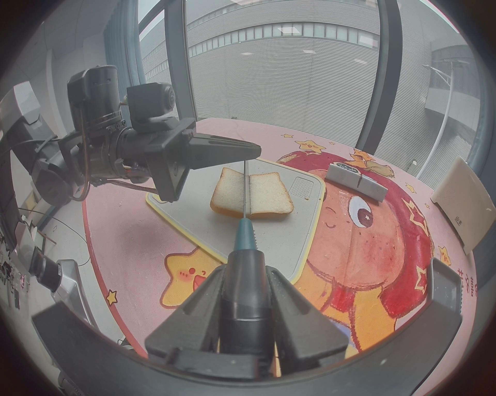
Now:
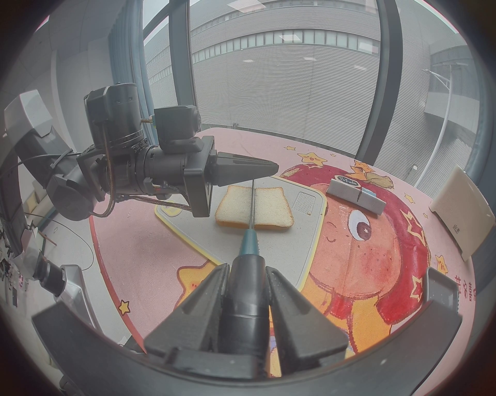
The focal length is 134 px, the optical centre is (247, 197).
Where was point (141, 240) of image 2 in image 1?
[131, 228]
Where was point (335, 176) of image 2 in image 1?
[334, 163]
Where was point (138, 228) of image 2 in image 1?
[128, 216]
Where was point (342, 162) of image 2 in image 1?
[342, 150]
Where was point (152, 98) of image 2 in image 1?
hidden
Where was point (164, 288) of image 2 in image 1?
[151, 276]
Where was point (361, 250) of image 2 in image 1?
[363, 238]
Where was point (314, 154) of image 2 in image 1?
[312, 142]
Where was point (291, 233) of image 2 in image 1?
[287, 218]
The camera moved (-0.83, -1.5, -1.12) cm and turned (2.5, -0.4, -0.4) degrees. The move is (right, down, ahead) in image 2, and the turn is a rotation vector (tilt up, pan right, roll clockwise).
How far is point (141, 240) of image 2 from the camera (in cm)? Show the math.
In image 1: (131, 228)
Lens distortion: too large to triangulate
Depth by eye ~ 16.4 cm
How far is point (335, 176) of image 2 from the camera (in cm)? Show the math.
In image 1: (334, 163)
Lens distortion: too large to triangulate
Depth by eye ~ 27.8 cm
